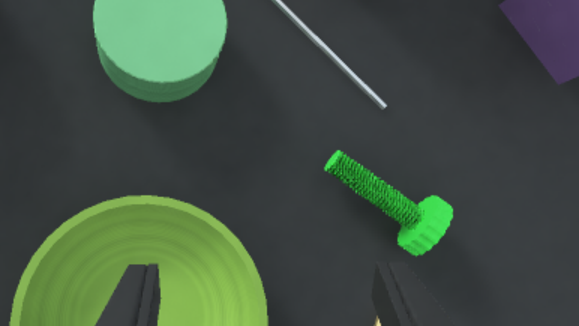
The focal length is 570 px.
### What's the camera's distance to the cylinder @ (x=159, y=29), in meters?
Depth: 0.202 meters.

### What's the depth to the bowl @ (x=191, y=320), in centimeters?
It's roughly 20.6 centimeters from the lens.

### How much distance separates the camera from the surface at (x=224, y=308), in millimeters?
Its depth is about 207 millimeters.

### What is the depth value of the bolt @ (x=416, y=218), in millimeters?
223 millimeters, roughly.

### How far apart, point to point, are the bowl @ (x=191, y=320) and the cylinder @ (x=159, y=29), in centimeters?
10.7 centimeters

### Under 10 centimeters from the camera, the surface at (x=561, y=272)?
no

